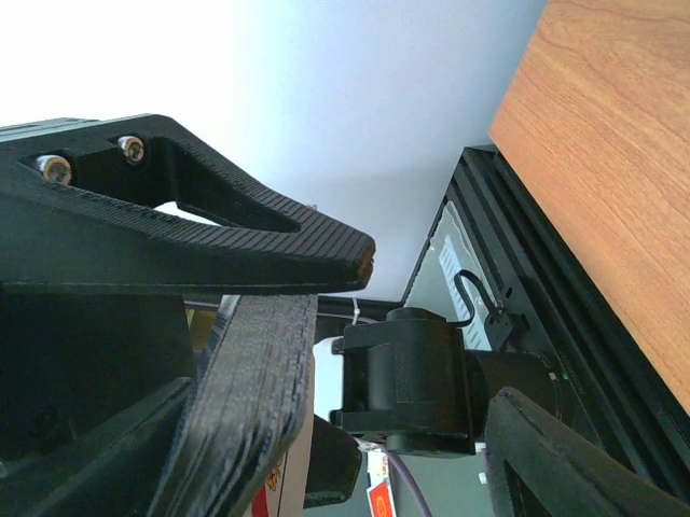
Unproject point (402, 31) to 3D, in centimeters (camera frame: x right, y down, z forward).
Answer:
(5.7, -22.4, 41.6)

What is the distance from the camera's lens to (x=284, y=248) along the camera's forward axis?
0.246 feet

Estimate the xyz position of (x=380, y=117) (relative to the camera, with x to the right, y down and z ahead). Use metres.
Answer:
(0.039, -0.158, 0.475)

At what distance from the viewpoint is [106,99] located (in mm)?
444

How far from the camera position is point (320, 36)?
1.363 feet

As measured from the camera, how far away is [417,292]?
0.612 metres

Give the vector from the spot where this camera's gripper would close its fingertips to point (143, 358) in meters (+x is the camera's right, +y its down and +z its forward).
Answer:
(-0.062, -0.003, 0.032)

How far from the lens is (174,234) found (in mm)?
72

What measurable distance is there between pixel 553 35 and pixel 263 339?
0.393 meters

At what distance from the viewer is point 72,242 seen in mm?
71

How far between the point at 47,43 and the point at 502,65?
1.493ft

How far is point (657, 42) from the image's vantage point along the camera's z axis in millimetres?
247

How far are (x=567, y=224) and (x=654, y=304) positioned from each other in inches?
3.56

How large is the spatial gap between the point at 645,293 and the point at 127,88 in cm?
48.8

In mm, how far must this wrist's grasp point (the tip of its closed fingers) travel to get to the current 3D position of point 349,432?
165

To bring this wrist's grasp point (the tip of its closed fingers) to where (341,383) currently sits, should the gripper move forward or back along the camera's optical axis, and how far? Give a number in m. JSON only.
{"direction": "forward", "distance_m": 0.167}

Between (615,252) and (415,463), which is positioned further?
(415,463)

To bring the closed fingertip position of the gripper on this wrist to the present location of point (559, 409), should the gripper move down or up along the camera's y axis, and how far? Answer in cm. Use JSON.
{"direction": "down", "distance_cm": 6.6}

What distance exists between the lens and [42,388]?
9.9 cm

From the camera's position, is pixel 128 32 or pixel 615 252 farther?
pixel 128 32

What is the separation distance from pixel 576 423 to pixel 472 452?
0.237ft

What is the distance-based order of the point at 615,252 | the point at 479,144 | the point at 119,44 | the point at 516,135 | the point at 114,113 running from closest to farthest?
the point at 615,252 < the point at 516,135 < the point at 119,44 < the point at 114,113 < the point at 479,144

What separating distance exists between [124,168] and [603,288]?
276 mm

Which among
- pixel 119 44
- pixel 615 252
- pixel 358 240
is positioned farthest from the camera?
pixel 119 44

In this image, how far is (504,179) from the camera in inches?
17.23

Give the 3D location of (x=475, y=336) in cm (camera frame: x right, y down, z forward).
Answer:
(12.9, 7.8, 41.8)
